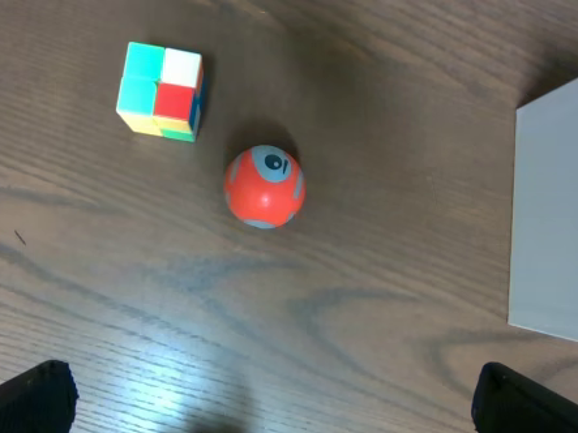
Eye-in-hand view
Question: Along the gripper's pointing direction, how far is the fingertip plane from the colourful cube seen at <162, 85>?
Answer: Approximately 23.0 cm

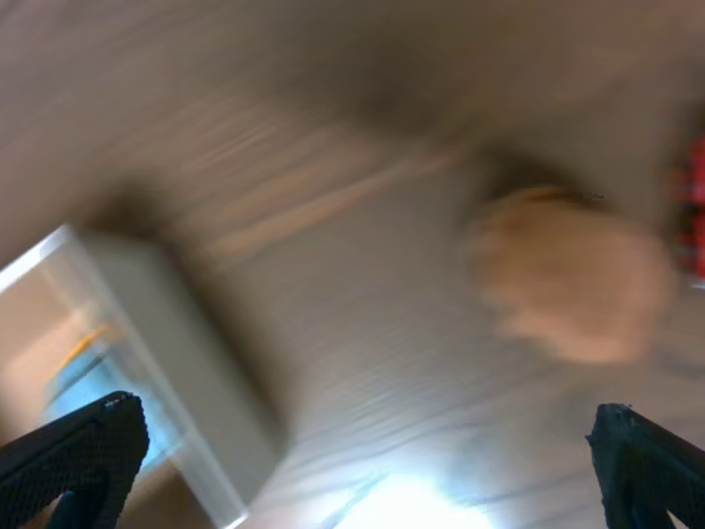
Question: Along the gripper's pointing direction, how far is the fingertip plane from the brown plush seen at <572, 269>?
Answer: Approximately 15.8 cm

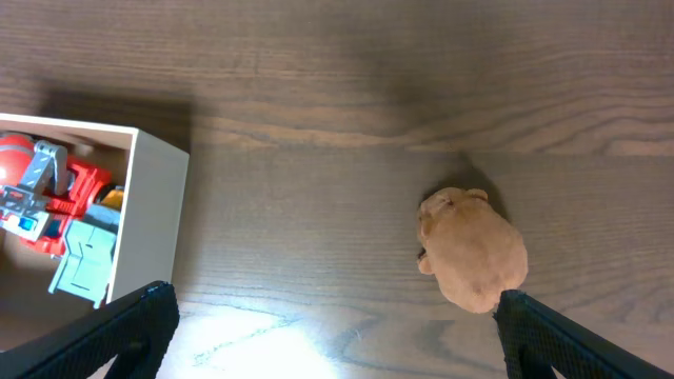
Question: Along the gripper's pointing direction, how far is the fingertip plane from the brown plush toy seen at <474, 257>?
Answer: Approximately 16.4 cm

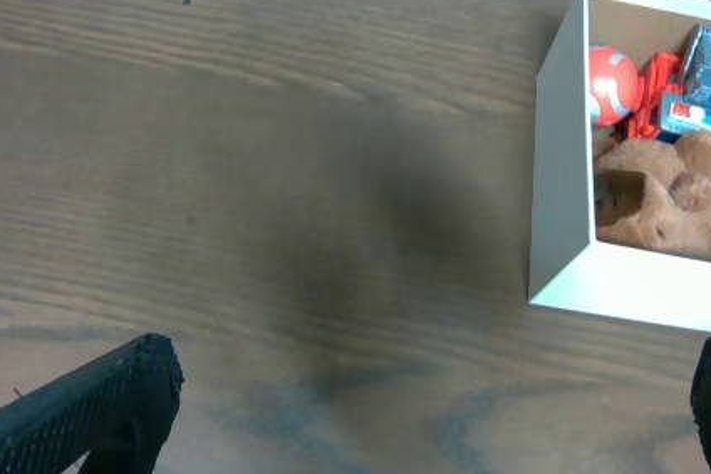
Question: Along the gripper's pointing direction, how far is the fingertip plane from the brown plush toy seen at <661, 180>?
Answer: Approximately 19.8 cm

